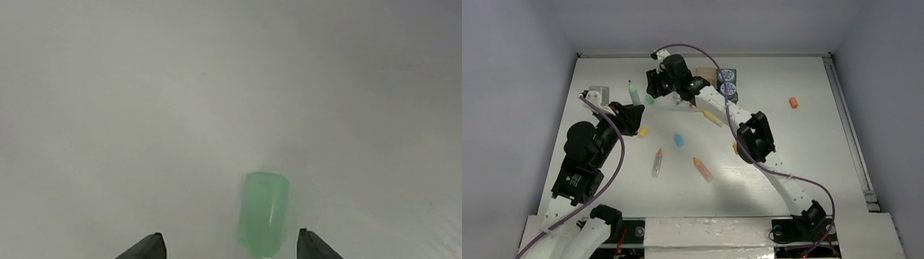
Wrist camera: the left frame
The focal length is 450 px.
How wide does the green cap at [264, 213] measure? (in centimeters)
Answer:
2.6
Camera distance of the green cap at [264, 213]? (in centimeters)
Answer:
24.1
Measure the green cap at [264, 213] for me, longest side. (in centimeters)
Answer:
4.8
